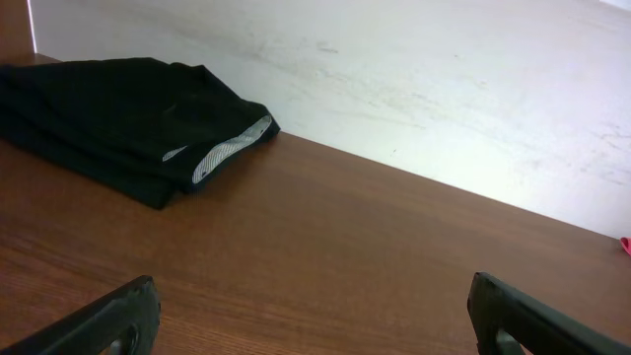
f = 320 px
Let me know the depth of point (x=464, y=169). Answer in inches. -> 25 inches
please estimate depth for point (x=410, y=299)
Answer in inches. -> 14 inches
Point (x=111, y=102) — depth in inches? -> 16 inches
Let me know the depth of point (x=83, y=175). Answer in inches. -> 15 inches
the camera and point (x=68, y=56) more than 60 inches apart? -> no
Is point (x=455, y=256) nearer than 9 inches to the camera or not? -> no
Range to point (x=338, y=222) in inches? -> 17 inches
